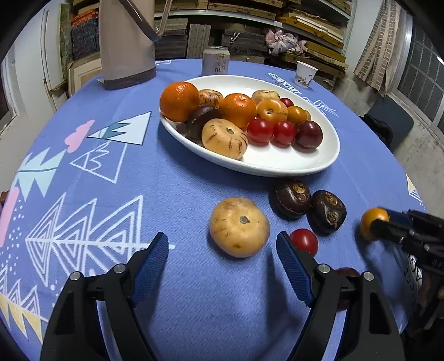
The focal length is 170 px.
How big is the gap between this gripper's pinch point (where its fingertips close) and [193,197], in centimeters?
4.4

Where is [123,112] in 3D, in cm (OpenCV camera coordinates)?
(-17.2, -13.2, 23.8)

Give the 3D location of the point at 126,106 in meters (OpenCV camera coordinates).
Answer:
(-0.176, -0.151, 0.252)

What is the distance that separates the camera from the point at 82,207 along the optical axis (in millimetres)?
129

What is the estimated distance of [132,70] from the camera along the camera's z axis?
300 millimetres

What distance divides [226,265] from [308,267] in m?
0.06

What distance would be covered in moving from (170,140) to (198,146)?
7.5cm

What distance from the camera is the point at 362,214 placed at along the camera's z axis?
0.16 m

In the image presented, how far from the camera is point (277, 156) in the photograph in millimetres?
192

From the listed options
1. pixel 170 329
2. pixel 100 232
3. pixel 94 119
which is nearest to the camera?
pixel 170 329

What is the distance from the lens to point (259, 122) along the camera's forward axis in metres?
0.18

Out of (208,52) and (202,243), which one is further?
(208,52)

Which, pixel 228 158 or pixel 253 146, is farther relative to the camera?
pixel 253 146

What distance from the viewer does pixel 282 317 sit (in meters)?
0.10

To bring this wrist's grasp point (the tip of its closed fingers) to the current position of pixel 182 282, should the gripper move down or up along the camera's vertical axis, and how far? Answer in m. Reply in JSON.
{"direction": "down", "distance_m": 0.033}

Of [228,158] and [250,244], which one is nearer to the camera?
[250,244]

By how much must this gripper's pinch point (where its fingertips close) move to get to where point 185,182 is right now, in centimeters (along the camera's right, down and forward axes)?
(-3.6, -4.1, 3.2)

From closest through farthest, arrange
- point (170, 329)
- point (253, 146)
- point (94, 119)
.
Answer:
point (170, 329)
point (253, 146)
point (94, 119)

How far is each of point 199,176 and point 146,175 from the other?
0.06 meters

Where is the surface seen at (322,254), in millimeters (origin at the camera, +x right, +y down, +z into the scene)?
(93, 60, 131)

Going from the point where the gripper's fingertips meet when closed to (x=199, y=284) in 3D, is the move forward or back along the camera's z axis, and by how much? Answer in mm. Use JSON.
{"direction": "back", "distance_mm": 22}

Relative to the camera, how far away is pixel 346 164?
220 mm

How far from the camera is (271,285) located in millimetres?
112

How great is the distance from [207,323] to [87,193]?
0.17m

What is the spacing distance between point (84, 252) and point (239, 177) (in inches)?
6.60

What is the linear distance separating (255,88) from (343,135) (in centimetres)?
20.7

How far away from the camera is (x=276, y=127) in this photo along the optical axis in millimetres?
190
